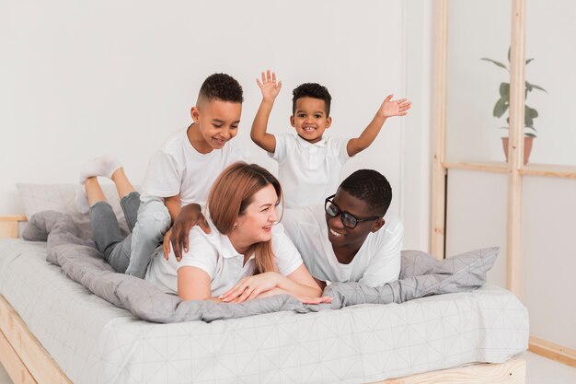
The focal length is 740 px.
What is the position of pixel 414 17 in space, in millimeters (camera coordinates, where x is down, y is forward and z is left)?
(-995, 4230, -724)

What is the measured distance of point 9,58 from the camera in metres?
3.36

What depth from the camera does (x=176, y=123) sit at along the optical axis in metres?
3.73

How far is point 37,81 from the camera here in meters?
3.43

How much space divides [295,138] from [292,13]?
1.14 metres

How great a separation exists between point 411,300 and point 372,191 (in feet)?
1.17

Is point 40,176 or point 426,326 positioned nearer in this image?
point 426,326

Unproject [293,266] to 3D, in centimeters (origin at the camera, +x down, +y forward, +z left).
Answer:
(23, 227, -2)

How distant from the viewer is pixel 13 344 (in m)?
2.50

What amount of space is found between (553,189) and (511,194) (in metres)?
0.24

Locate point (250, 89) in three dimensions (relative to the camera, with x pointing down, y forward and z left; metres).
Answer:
(-0.54, 3.90, 0.20)

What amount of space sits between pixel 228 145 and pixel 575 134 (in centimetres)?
157

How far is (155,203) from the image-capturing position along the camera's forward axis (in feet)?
8.13

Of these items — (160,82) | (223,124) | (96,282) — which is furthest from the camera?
(160,82)

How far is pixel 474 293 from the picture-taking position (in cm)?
215

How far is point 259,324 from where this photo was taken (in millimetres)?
1774

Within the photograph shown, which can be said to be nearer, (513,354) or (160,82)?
(513,354)

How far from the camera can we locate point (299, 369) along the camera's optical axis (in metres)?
1.78

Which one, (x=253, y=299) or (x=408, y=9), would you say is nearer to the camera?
(x=253, y=299)

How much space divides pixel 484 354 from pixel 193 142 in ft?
4.06

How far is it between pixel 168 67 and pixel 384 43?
1.33 meters

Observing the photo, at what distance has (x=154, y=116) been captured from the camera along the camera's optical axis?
369 cm

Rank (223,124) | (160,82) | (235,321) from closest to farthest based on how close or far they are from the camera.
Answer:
(235,321)
(223,124)
(160,82)
